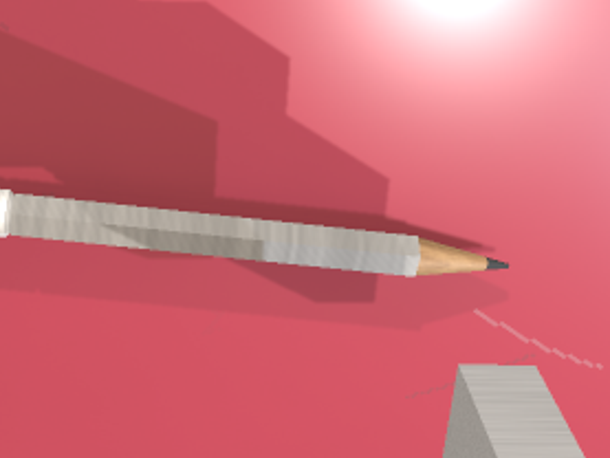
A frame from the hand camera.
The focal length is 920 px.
I want to know how far the spot at pixel (109,298) is from the pencil near (208,234).
Roughly 2.4 centimetres
Is the camera more than 27 centimetres away from the pencil near (208,234)? Yes or no?
No
Report the depth value at the spot at pixel (170,232).
Roughly 14.1 centimetres
What's the depth to the spot at pixel (291,188)?
Roughly 14.8 centimetres
What's the z-distance of the spot at pixel (512,344) from the camera?
Roughly 16.9 centimetres
what depth is the spot at pixel (437,137) at
Roughly 14.7 centimetres
For the log: distance between the spot at pixel (423,192) and the spot at pixel (512,344)?
Roughly 3.5 centimetres
